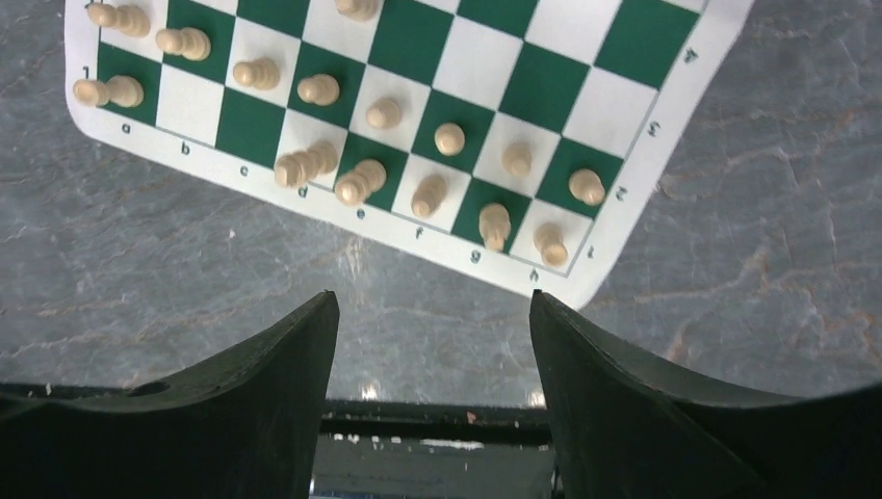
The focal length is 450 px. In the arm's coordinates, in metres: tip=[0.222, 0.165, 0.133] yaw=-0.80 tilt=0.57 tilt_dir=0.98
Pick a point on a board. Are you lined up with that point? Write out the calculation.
Board: at (568, 77)
Where the gripper would land: (462, 215)
Gap right in the picture: about 0.055 m
Gap up in the picture: about 0.075 m
Picture right, in the arm's axes = (cos(yaw), sin(yaw)) = (cos(-0.80), sin(-0.80)) = (0.697, -0.717)
Picture up, in the arm's axes = (-sin(yaw), cos(yaw)) = (0.717, 0.697)
Move = gap right * picture right + gap up * picture up = 0.055 * (0.697, -0.717) + 0.075 * (0.717, 0.697) = (0.092, 0.013) m
Goal = tip + move = (0.222, 0.165) + (0.092, 0.013) = (0.314, 0.178) m
Length of the move = sqrt(0.092^2 + 0.013^2) = 0.093 m
Lined up (within 0.02 m)? 0.093 >= 0.02, so no
